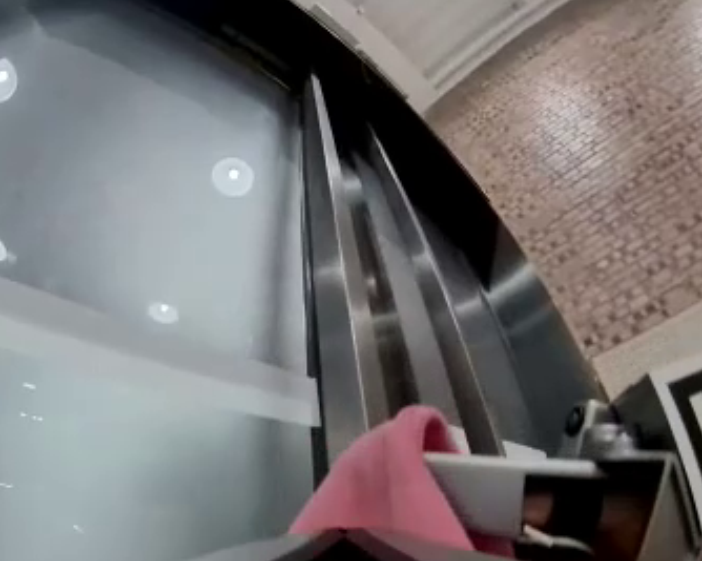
Could you tell me how far apart the surface at <478, 167> and the surface at <551, 141> really are?
Answer:
0.595 meters.
If you measured straight from the surface at <146, 499> to the surface at <576, 204> with a ruler, what would you get?
Answer:
2.374 meters.
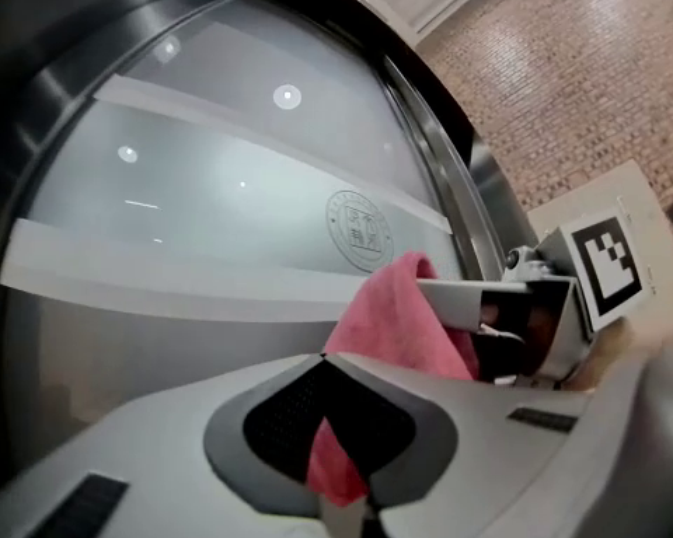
Could you tell me how far apart the surface at <154, 215> and the surface at <250, 338> really are?
Answer:
0.129 meters.
If you measured straight from the surface at <396, 378> to the surface at <463, 97> with a ruler, what would you get?
Answer:
3.085 meters.
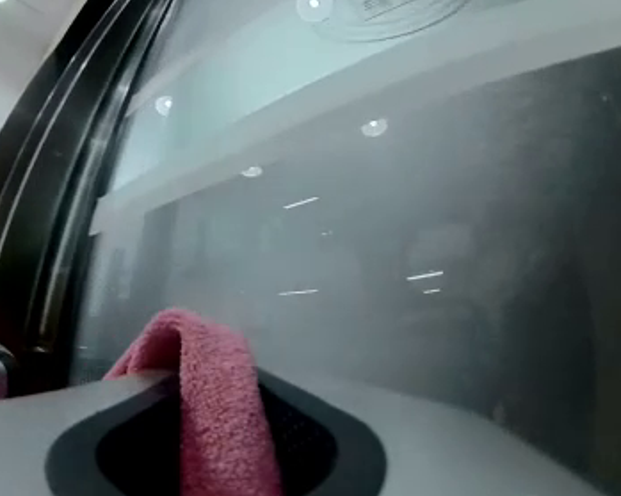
Could you tell me how far apart the surface at <230, 429> and the surface at <349, 292> really are?
Answer:
0.072 meters.
If you measured straight from the surface at <411, 43> to the surface at <228, 184> with a ruler, what would you get?
Answer:
0.141 meters.
